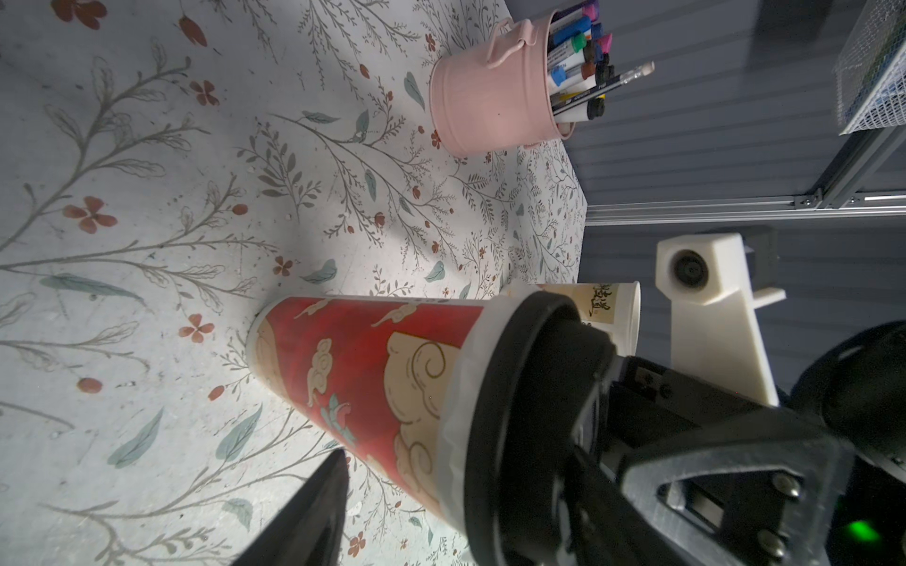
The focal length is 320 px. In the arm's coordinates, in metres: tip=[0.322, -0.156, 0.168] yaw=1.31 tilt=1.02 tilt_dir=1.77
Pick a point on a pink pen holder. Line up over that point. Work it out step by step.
Pink pen holder: pixel (492, 112)
Where the gripper would land: (452, 462)
Gap right in the picture ≈ 0.186 m
Gap up in the picture ≈ 0.176 m
Picture right, in the arm's axes = (cos(yaw), sin(yaw)) = (cos(1.31), sin(1.31)) = (0.258, 0.966)
Picture up, in the arm's axes = (-sin(yaw), cos(yaw)) = (-0.966, 0.258)
Move = gap right × picture right + gap up × picture up = 0.186 × (0.258, 0.966) + 0.176 × (-0.966, 0.258) = (-0.122, 0.225) m
Goal = tip + move = (0.322, -0.156) + (-0.122, 0.225) = (0.200, 0.069) m
Length of the move = √((-0.122)² + 0.225²) = 0.256 m
Lined up before the move (within 0.02 m)? 0.256 ≥ 0.02, so no
